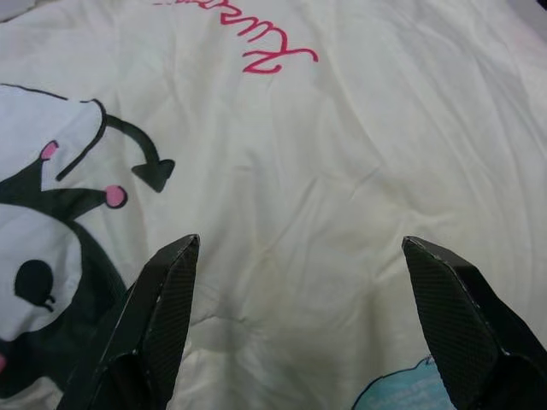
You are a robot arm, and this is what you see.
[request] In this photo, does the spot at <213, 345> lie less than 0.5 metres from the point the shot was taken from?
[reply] yep
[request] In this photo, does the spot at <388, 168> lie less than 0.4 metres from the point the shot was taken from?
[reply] yep
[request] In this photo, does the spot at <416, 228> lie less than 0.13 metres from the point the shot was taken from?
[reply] nope
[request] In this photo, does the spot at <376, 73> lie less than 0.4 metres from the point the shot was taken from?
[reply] yep
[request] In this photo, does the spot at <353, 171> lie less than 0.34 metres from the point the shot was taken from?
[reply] yep
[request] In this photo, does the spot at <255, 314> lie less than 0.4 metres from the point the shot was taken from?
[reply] yep
